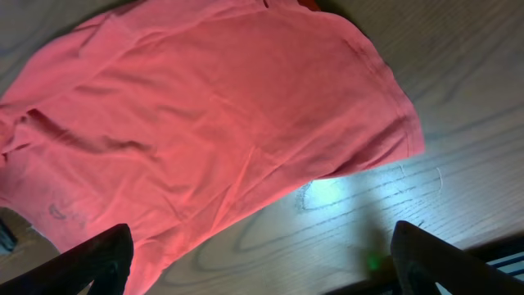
Question: Tell me the gap between the fingertips and the red cloth at (201, 102). (Unit: metres) Number only.
Answer: 0.284

